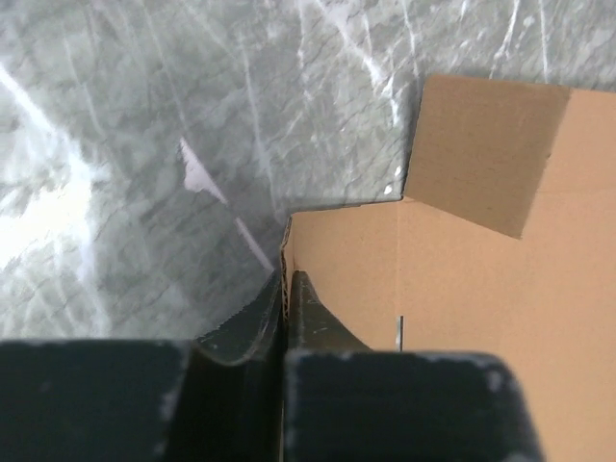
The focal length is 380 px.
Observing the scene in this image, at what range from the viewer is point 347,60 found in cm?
16.6

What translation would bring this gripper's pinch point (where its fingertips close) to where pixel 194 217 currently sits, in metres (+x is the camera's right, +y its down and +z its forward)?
(-0.038, -0.024, -0.002)

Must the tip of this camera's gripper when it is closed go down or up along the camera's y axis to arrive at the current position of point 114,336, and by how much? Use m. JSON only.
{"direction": "down", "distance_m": 0.021}

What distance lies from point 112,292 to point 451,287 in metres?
0.167

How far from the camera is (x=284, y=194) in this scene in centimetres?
16.2

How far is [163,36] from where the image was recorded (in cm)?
13.3

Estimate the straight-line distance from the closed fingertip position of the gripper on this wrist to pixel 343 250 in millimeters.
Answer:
38

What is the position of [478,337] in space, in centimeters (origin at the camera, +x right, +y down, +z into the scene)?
(10.3, 6.2, 22.3)

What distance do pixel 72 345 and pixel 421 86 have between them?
0.188 meters

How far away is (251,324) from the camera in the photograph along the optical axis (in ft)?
0.295

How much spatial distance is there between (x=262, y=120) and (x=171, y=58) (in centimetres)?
4.0

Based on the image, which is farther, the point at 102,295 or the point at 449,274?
the point at 449,274

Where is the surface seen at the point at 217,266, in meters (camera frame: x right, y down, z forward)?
(-0.037, 0.013, 0.154)

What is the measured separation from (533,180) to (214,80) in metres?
0.125

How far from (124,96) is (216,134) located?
34mm

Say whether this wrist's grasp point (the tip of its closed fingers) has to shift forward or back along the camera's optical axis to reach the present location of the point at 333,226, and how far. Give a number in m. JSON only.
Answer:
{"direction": "forward", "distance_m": 0.024}

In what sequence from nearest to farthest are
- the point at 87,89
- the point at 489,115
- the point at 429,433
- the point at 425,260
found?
the point at 429,433
the point at 87,89
the point at 489,115
the point at 425,260

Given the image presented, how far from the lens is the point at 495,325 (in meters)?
0.226

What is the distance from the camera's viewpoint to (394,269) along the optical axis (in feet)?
0.627

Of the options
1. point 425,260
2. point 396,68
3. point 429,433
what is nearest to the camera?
point 429,433

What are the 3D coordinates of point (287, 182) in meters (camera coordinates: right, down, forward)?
(-0.008, -0.022, 0.162)

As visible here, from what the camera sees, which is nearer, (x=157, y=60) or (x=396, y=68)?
(x=157, y=60)

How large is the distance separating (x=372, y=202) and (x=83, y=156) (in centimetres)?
12.1

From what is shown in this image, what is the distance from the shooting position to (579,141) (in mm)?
202

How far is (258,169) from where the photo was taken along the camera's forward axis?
0.510 ft

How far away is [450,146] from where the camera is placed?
0.163 meters

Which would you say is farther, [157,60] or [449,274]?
[449,274]
